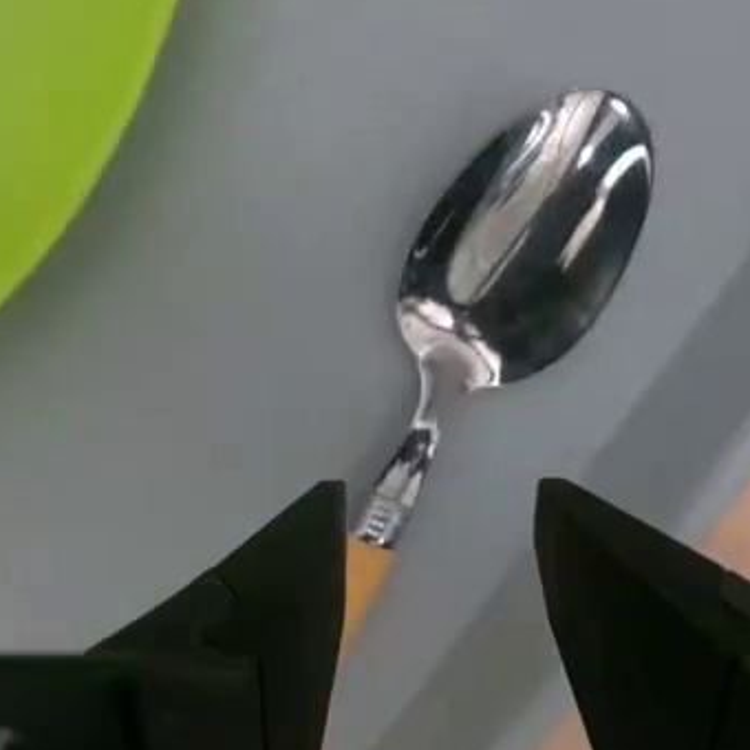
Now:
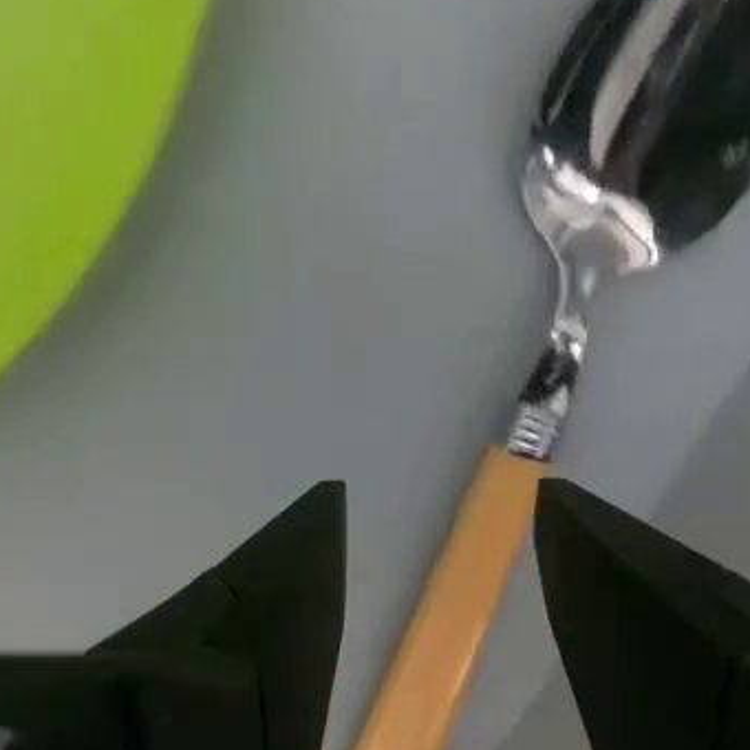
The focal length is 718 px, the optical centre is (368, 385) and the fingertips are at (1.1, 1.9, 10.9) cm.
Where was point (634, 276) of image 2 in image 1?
[482, 394]
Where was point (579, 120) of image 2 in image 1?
[445, 260]
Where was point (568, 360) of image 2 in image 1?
[422, 456]
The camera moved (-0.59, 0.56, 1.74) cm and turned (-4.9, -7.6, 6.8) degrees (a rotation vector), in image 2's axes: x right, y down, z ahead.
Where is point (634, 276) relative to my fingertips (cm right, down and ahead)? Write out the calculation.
Match in image 1: (482, 394)
Lens distortion: small
Without the rotation = (482, 394) rotated by (4.9, 7.6, -6.8) degrees = (579, 312)
Disparity in x = 579 - 634 = -55 px
Pixels from centre = 579 - 368 = 211 px
Depth = (focal length × move right - pixels from centre × move ahead) / disparity = (718 × (-0.59) - 211 × 1.74) / (-55) = (-423.62 - 367.14) / (-55) = -790.76 / (-55) = 14.4 cm
Right of the camera = (x - centre x) × depth / focal length = (634 - 368) × 14.4 / 718 = 5.3 cm
Down from the camera = (y - centre y) × depth / focal length = (276 - 385) × 14.4 / 718 = -2.2 cm
From the fingertips = (right, down, depth) - fingertips = (5.3, -2.2, 14.4) - (1.1, 1.9, 10.9) = (4.2, -4.1, 3.5) cm
If I closed now, would that point be between the fingertips? no
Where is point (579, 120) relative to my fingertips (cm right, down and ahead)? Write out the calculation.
Match in image 1: (445, 260)
Lens distortion: small
Without the rotation = (445, 260) rotated by (4.9, 7.6, -6.8) degrees = (526, 178)
Disparity in y = 178 - 120 = 58 px
Pixels from centre = 178 - 385 = -207 px
Depth = (focal length × move down - pixels from centre × move ahead) / disparity = (718 × 0.56 - (-207) × 1.74) / 58 = (402.08 - (-360.18)) / 58 = 762.26 / 58 = 13.1 cm
Right of the camera = (x - centre x) × depth / focal length = (579 - 368) × 13.1 / 718 = 3.8 cm
Down from the camera = (y - centre y) × depth / focal length = (120 - 385) × 13.1 / 718 = -4.8 cm
From the fingertips = (right, down, depth) - fingertips = (3.8, -4.8, 13.1) - (1.1, 1.9, 10.9) = (2.7, -6.7, 2.2) cm
If I closed now, would that point be between the fingertips? no
